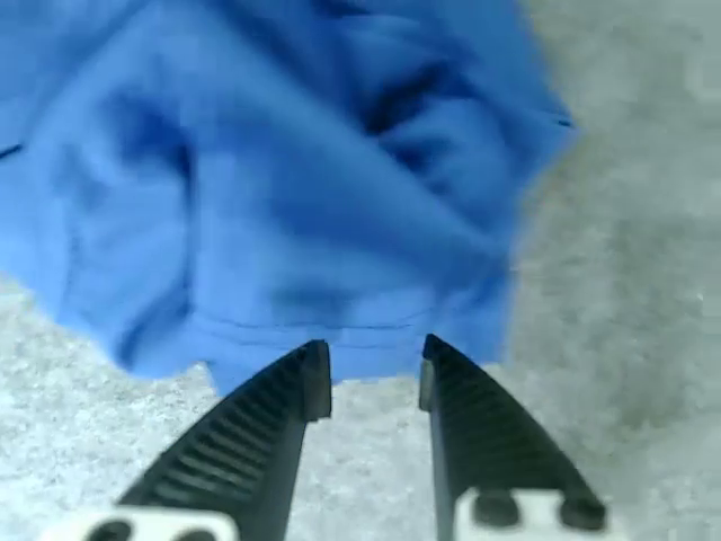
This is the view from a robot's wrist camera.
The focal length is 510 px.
<question>How far does the camera sit from the spot at pixel column 26, row 225?</question>
<answer>16.0 centimeters</answer>
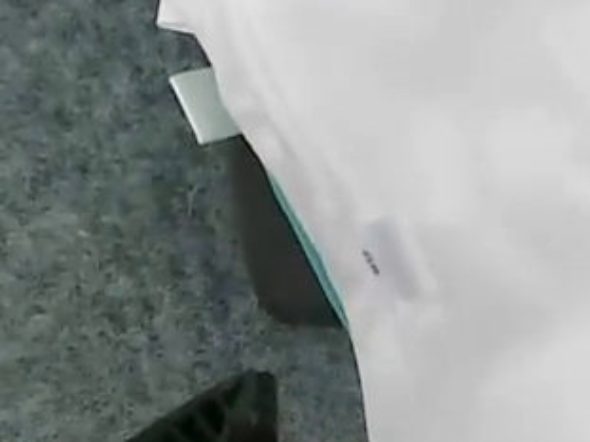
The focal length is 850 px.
<question>How far does the camera sit from the spot at pixel column 348, row 186?</question>
<answer>14.4 centimeters</answer>
